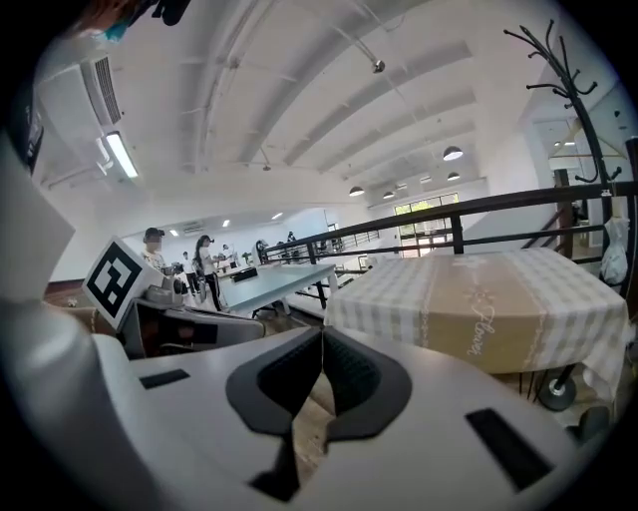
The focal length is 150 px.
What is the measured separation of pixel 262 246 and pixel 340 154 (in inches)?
159.48

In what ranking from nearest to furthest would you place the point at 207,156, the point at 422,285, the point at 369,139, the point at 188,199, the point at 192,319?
the point at 192,319
the point at 422,285
the point at 207,156
the point at 188,199
the point at 369,139

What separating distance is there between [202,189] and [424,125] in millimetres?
5965

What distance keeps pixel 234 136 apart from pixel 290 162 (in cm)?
191.7

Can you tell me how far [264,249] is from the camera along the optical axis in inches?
88.58

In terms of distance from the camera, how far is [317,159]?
4.421 m

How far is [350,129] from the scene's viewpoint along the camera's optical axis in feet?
10.748

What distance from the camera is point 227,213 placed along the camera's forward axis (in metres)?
3.535

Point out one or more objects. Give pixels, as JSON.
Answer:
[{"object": "tablecloth", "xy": [498, 289]}]

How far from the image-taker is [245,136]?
8.756 feet

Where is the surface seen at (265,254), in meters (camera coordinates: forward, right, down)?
(2.240, -0.865, 0.015)

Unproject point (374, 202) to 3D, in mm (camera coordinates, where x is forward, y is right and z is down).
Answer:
(6582, 2387, -2336)

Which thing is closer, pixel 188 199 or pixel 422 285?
pixel 422 285

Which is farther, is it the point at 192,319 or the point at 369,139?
the point at 369,139

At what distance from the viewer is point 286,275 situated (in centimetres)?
116.8

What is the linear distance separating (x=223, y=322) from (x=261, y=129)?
395.3cm

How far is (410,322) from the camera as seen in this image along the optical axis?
15.05 inches

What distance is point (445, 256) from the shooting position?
703 mm
